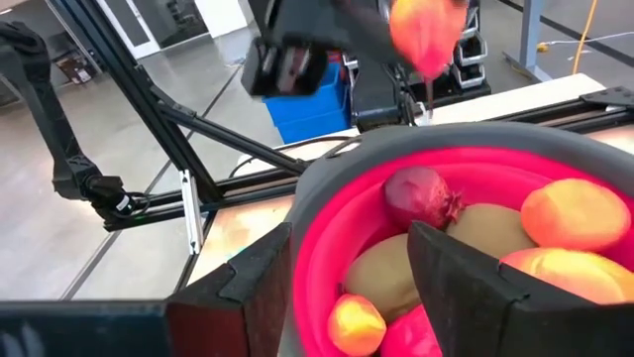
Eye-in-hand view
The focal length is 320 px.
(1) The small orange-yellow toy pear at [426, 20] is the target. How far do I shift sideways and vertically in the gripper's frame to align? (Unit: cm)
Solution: right: 3.0 centimeters, up: 7.0 centimeters
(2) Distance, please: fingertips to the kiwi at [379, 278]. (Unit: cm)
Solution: about 8.9 centimeters
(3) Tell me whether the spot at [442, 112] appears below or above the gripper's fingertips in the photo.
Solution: above
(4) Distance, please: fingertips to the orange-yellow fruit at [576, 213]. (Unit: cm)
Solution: about 11.8 centimeters
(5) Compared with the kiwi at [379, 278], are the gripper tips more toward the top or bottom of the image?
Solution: top
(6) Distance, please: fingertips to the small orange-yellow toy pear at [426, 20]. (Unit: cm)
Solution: about 8.6 centimeters
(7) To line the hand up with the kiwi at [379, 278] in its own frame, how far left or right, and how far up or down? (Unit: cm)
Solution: right: 2.5 centimeters, down: 6.3 centimeters
